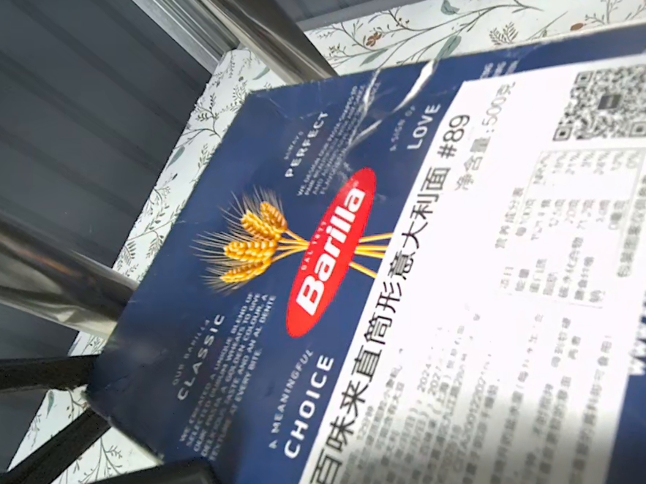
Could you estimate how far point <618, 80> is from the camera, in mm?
approx. 107mm
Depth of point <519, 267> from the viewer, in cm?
approx. 10cm
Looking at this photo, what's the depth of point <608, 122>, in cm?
approx. 10cm
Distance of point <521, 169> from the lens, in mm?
approx. 115mm
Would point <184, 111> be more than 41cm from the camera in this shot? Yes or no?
yes
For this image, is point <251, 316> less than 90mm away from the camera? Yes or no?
no
